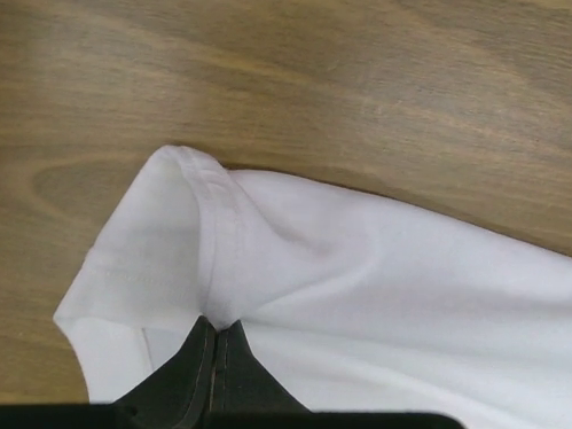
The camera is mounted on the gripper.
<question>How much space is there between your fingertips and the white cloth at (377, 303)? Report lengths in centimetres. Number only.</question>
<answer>5.9</answer>
